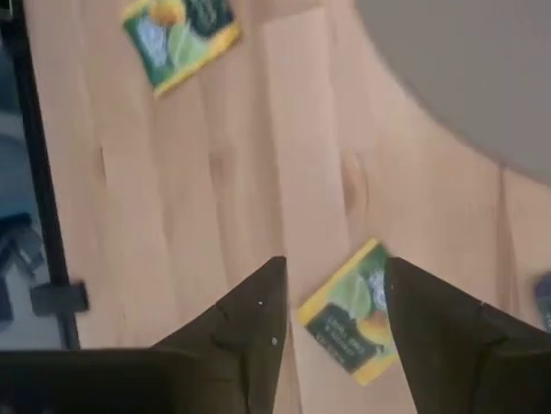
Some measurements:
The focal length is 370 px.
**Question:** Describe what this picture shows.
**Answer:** A black gripper reaches toward one of two green and yellow packets on a light wooden surface, with part of a rounded grey object at the top right and a dark-edged area on the left.

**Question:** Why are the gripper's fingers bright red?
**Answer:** The gripper's fingers are not red; they are black.

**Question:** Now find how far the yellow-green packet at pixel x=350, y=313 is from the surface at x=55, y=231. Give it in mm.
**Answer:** 252

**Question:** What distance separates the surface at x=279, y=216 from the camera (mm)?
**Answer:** 249

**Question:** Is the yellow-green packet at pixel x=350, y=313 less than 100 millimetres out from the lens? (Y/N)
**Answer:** N

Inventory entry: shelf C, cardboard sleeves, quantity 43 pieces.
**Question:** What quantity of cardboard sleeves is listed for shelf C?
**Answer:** The listed quantity is 43 pieces.

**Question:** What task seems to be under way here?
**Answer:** Picking up a small packet

